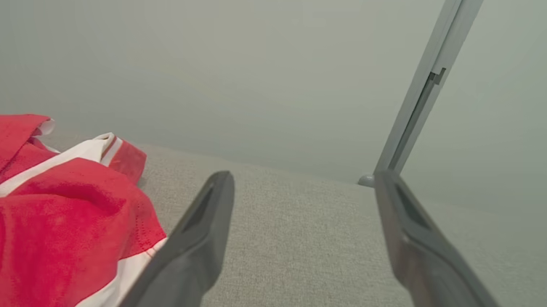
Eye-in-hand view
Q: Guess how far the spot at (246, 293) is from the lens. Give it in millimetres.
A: 259
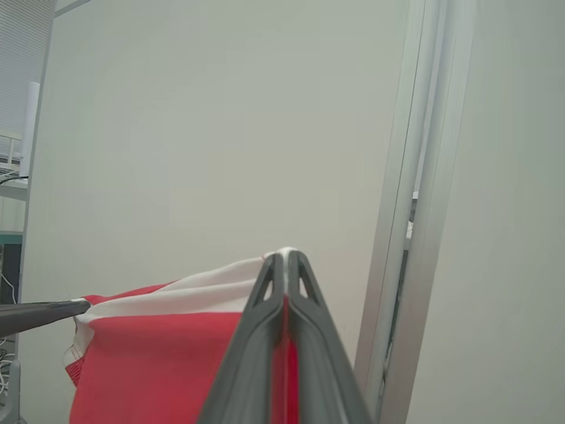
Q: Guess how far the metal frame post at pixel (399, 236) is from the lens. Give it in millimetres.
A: 350
